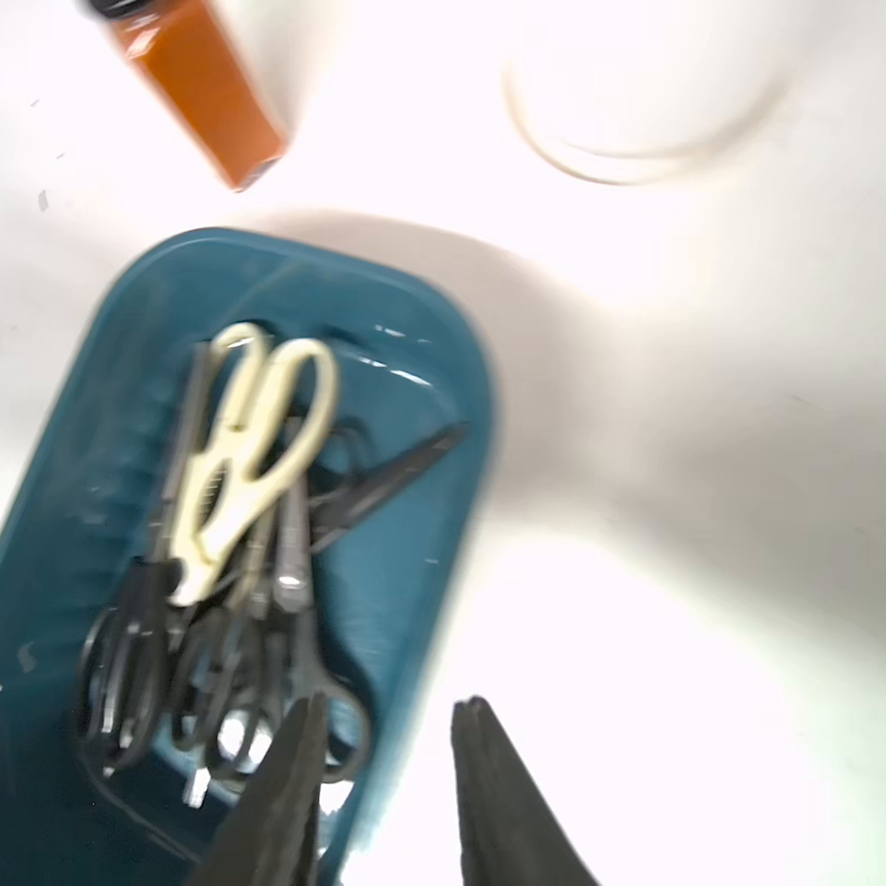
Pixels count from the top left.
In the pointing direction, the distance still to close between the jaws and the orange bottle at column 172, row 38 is 172 mm.
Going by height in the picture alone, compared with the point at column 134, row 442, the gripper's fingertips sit lower.
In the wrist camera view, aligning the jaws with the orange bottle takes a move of 82 mm to the left and 132 mm up.
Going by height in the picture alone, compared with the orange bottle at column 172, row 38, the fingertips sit lower.
